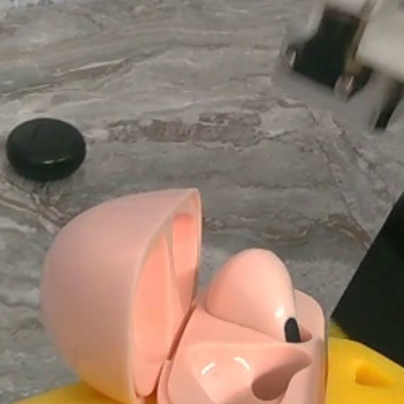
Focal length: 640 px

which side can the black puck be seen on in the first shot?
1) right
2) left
2) left
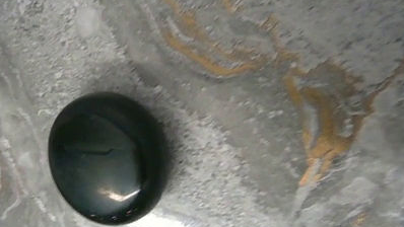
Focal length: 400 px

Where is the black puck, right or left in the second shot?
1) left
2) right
1) left
